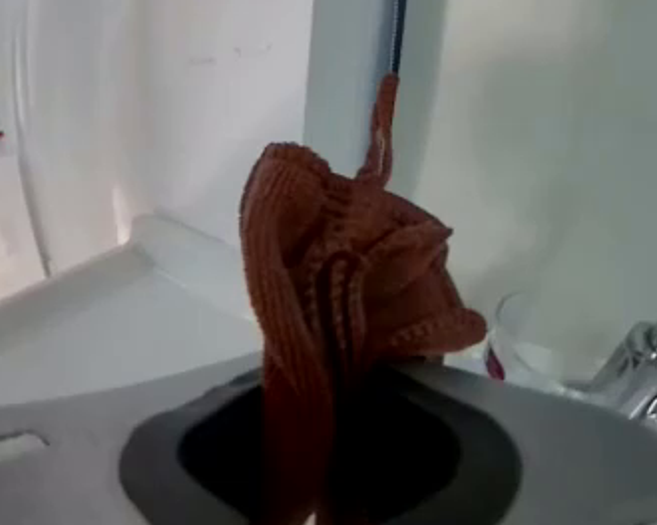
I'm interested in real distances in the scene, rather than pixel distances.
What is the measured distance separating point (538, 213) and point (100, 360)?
0.474m

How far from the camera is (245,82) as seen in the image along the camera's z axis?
228 mm

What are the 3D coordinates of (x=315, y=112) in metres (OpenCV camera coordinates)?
(-0.010, -0.124, 0.228)

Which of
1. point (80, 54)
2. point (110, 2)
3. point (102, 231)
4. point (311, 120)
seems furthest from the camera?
point (102, 231)

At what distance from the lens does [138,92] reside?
0.982ft

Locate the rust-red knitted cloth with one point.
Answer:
[341, 261]

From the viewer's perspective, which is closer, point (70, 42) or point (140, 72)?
point (140, 72)

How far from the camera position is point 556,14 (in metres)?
0.198

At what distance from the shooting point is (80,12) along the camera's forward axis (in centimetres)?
30.6

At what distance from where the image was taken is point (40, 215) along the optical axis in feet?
2.321

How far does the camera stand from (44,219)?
723mm

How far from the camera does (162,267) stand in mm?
336

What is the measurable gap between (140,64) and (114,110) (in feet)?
0.332

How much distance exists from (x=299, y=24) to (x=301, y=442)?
0.257m

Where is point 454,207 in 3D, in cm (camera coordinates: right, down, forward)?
(15.2, -6.2, 34.1)

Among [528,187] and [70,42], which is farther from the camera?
[70,42]

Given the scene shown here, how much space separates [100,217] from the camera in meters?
0.479

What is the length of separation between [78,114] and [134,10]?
266 millimetres
